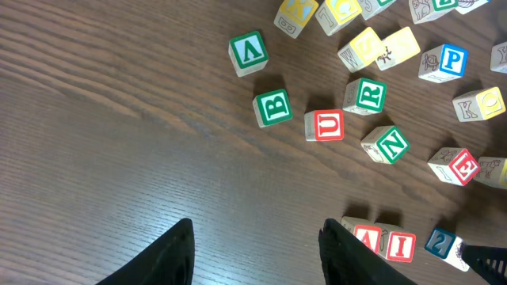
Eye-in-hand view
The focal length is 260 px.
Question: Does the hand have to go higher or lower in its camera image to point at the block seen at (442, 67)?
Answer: Up

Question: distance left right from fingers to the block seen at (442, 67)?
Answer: Right 0.198 m

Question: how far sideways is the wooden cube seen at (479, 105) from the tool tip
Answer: Right 0.243 m

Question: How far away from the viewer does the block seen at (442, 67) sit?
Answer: ~0.269 m

